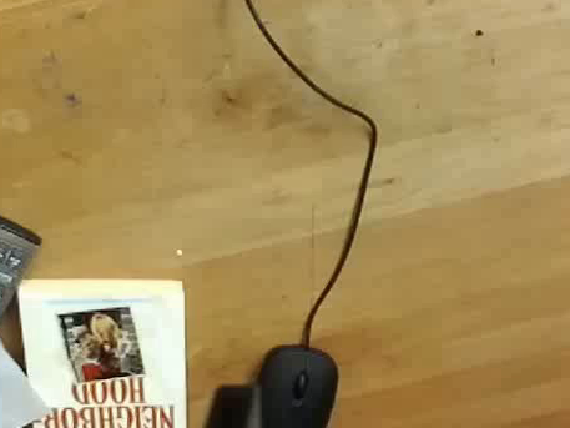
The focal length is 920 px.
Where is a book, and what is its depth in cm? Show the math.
Location: (102, 326)
Opposite edges: (37, 390), (186, 387)
Size in the image = sqrt((186 - 37)^2 + (390 - 387)^2) = 149 px
Real size: about 10.1 cm
Depth = focal length * real size / size in the image = 920 * 10.1 / 149 = 62.4 cm
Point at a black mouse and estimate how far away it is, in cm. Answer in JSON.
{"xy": [297, 382], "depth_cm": 65.0}
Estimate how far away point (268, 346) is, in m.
0.65
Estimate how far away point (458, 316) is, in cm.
66.1
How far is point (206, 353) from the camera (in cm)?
65.0
